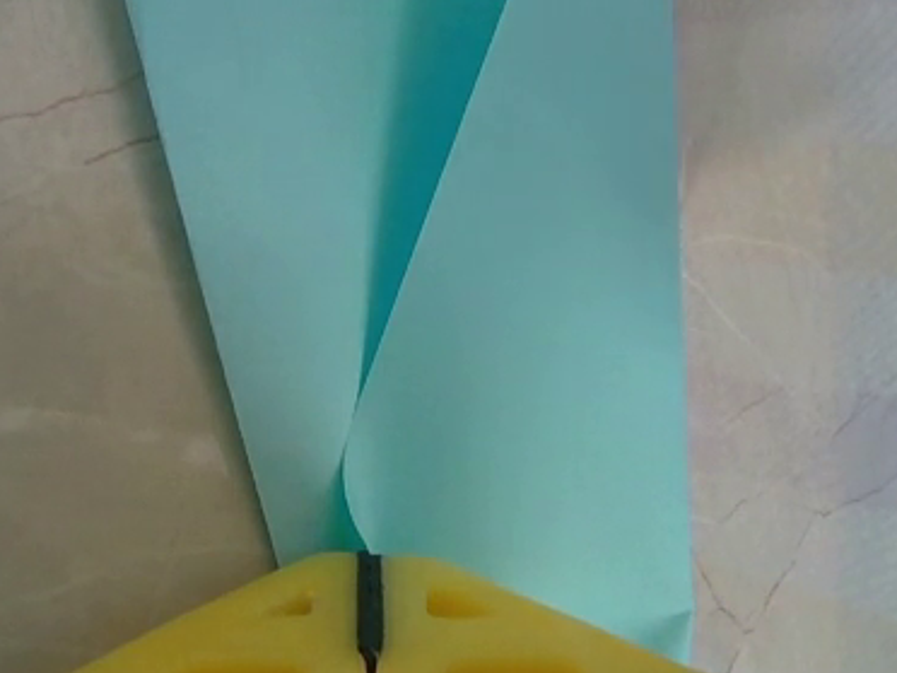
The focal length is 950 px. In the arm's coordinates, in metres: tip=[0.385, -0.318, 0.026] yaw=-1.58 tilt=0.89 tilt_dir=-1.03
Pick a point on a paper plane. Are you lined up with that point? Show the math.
Paper plane: at (500, 225)
Where the gripper would land if it went straight down: (335, 596)
Gap right in the image ≈ 0.020 m
Gap up in the image ≈ 0.037 m
Image right, in the arm's axes = (cos(yaw), sin(yaw)) = (cos(-1.58), sin(-1.58)) = (-0.009, -1.000)
Image up, in the arm's axes = (-sin(yaw), cos(yaw)) = (1.000, -0.009)
Move = gap right × image right + gap up × image up = 0.020 × (-0.009, -1.000) + 0.037 × (1.000, -0.009) = (0.037, -0.020) m
Goal = tip + move = (0.385, -0.318) + (0.037, -0.020) = (0.422, -0.338) m
Distance to move = √(0.037² + (-0.020)²) = 0.042 m
Lined up (within 0.02 m)? 0.042 ≥ 0.02, so no
